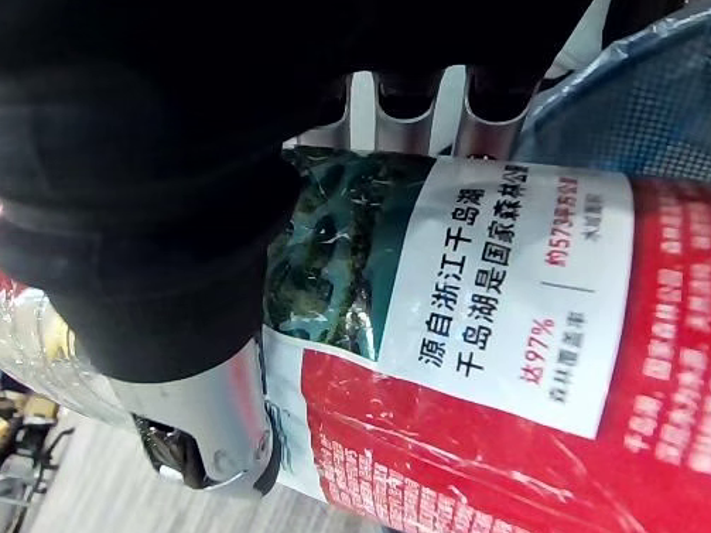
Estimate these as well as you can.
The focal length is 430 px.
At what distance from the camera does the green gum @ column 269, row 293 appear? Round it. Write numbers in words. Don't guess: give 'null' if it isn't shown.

null

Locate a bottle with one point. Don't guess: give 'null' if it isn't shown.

column 479, row 352

